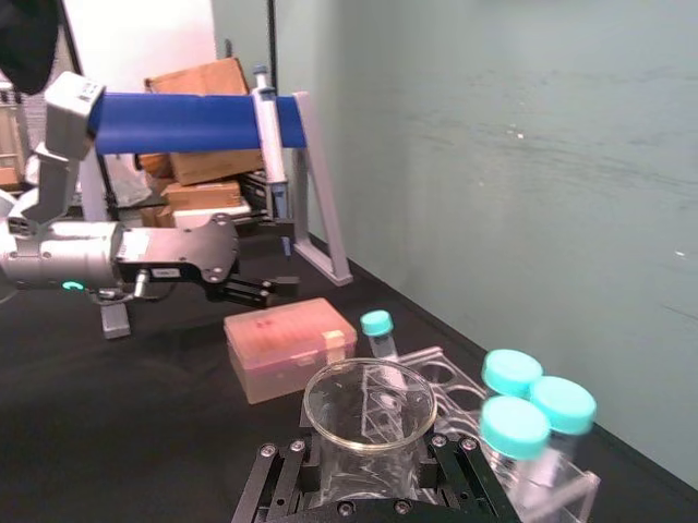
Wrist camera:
Looking at this photo, would you say the point at x=156, y=144 is nearer to the camera than the point at x=630, y=56? True or false?
=> true
How far away does the point at x=676, y=455 sit from the point where this was shot? (Unit: centimeters) No need to be exact. Don't use digits.
=> sixty-nine centimetres
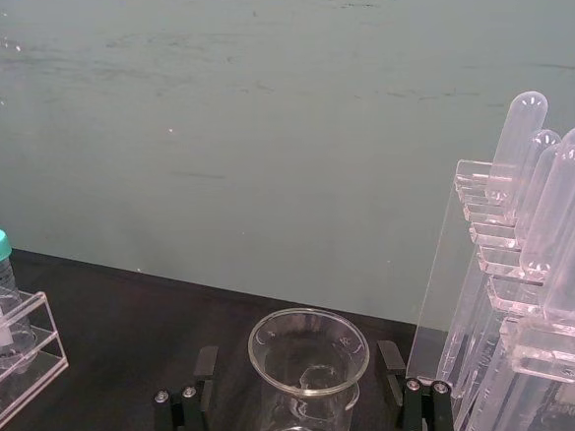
Looking at this photo, would you say the point at x=140, y=61 is nearer to the camera than the point at x=367, y=17? True or false?
=> false
How far away does the point at x=570, y=246 sit from the point where this was shot? (Unit: centimeters) No need to be exact. Don't use digits.
=> eleven centimetres
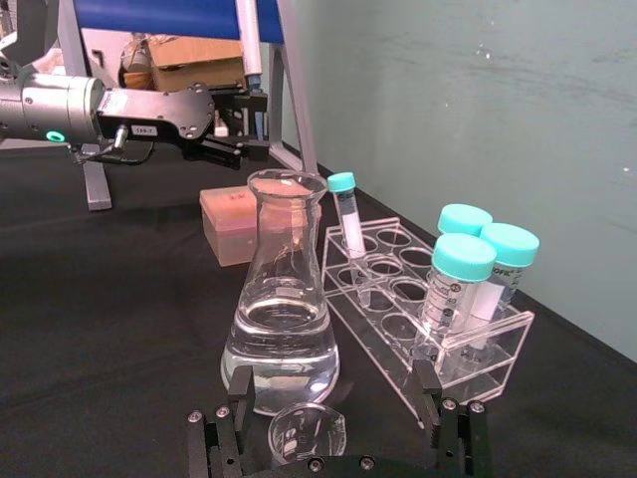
Looking at this photo, would you say the point at x=199, y=313 is nearer to the camera than the point at x=406, y=154? True or false?
=> true
How far away does the point at x=381, y=452 sit from the point where this was shot? (Unit: centimeters) No need to be exact. Don't use digits.
=> twenty-four centimetres
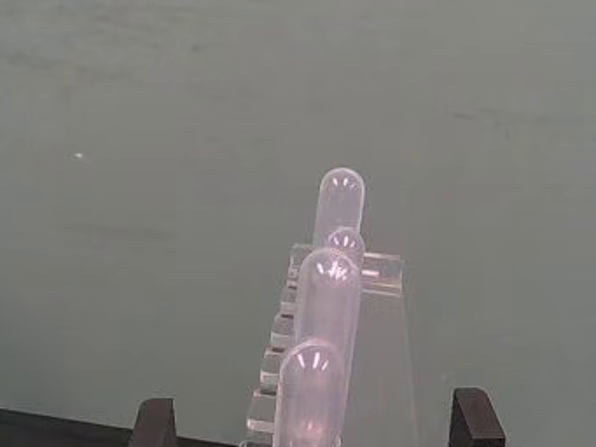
How far away does the point at x=229, y=68 sit from the point where this was shot? (Unit: centimeters) No need to be exact. Don't use digits.
=> seventy-one centimetres
